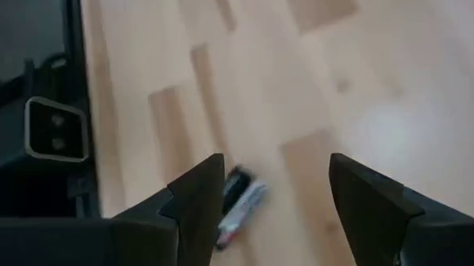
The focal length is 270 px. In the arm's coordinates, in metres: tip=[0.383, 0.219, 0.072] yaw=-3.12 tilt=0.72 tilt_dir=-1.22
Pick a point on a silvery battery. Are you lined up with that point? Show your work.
Silvery battery: pixel (250, 200)
Where the gripper would land if lowered vertically: (298, 181)
Gap right in the image ~ -0.030 m
Gap up in the image ~ -0.012 m
Image right, in the arm's axes = (cos(yaw), sin(yaw)) = (cos(-3.12), sin(-3.12)) = (-1.000, -0.022)
Image up, in the arm's axes = (-sin(yaw), cos(yaw)) = (0.022, -1.000)
Move = gap right * image right + gap up * image up = -0.030 * (-1.000, -0.022) + (-0.012) * (0.022, -1.000) = (0.030, 0.013) m
Goal = tip + move = (0.383, 0.219) + (0.030, 0.013) = (0.413, 0.232) m
Length of the move = sqrt(0.030**2 + 0.013**2) = 0.033 m
Lined up (within 0.02 m)? 0.033 >= 0.02, so no
